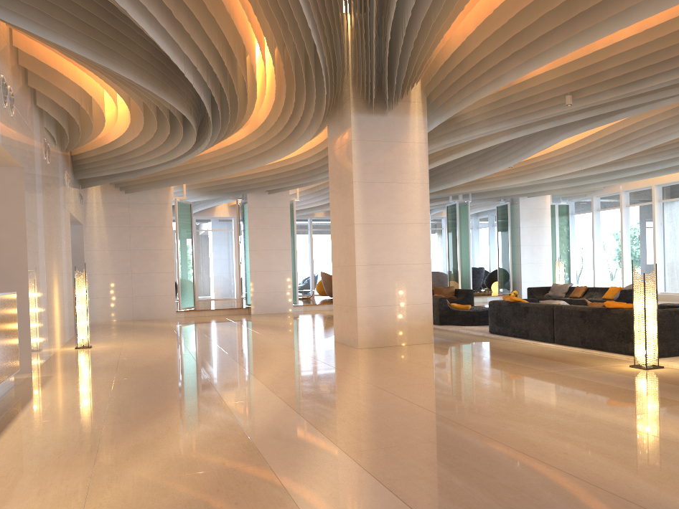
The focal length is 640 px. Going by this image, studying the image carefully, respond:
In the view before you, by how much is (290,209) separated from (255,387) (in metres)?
13.6

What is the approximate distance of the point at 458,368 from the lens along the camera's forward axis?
729 cm

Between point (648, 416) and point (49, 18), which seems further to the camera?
point (49, 18)

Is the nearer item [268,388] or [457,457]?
[457,457]

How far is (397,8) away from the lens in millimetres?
7417

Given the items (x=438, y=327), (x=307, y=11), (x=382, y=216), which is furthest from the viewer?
(x=438, y=327)

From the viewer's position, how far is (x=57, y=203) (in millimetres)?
11722

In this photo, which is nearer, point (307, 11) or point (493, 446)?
point (493, 446)

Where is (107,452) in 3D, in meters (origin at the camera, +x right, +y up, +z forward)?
(-1.55, -1.33, 4.28)

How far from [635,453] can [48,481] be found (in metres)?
3.48

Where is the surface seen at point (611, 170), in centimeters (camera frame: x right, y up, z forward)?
(685, 213, 1584)

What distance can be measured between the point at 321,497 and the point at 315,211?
71.0 ft

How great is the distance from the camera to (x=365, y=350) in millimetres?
9205

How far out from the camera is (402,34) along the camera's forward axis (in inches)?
270

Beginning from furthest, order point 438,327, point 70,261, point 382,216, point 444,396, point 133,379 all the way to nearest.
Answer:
point 70,261 → point 438,327 → point 382,216 → point 133,379 → point 444,396

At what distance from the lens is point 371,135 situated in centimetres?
967

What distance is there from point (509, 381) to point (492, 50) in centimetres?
397

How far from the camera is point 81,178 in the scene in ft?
49.6

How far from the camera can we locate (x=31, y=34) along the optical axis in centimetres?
720

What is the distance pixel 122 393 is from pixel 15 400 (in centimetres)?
99

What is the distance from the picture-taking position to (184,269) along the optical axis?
18.7 metres

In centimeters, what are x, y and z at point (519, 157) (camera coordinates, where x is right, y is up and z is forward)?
(402, 217, 1416)

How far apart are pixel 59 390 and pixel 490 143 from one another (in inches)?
345
